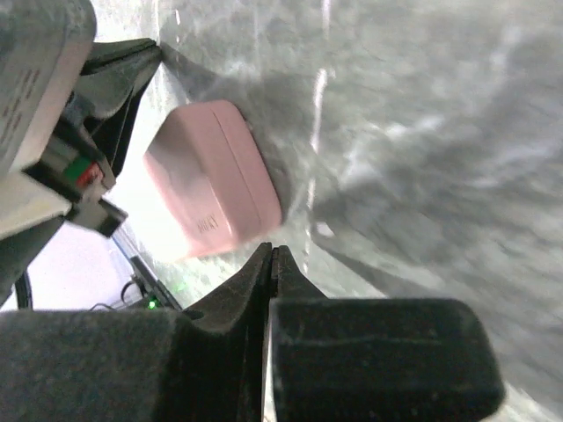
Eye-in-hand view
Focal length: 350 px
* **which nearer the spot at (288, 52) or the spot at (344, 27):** the spot at (344, 27)
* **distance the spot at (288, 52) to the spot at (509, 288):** 10 centimeters
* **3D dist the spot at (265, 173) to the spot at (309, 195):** 3 centimeters
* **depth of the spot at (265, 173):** 16 centimeters
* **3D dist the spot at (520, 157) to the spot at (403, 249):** 5 centimeters
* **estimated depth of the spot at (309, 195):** 15 centimeters
